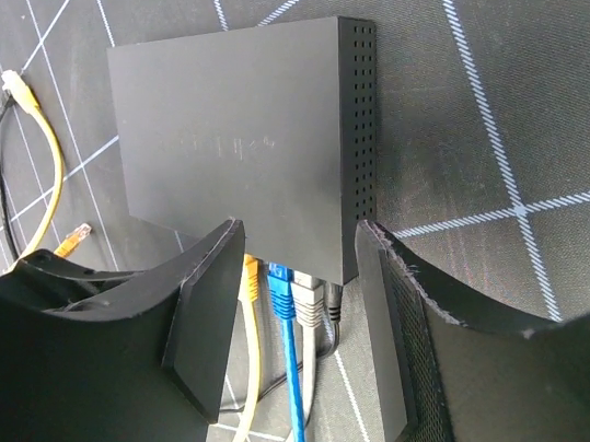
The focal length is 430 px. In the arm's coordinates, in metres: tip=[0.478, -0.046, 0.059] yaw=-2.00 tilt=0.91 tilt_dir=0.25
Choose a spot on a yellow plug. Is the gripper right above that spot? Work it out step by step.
Yellow plug: at (13, 82)
Going straight down, the gripper lands at: (332, 219)
Gap right in the image ≈ -0.361 m
Gap up in the image ≈ 0.053 m
Image right, in the arm's axes = (cos(yaw), sin(yaw)) = (cos(-2.00), sin(-2.00)) = (-0.416, -0.909)
Image up, in the arm's axes = (-sin(yaw), cos(yaw)) = (0.909, -0.416)
Move = gap right × image right + gap up × image up = -0.361 × (-0.416, -0.909) + 0.053 × (0.909, -0.416) = (0.198, 0.306) m
New position = tip + move = (0.478, -0.046) + (0.198, 0.306) = (0.676, 0.260) m
Distance to move = √(0.198² + 0.306²) = 0.364 m
Lined up (within 0.02 m)? 0.364 ≥ 0.02, so no
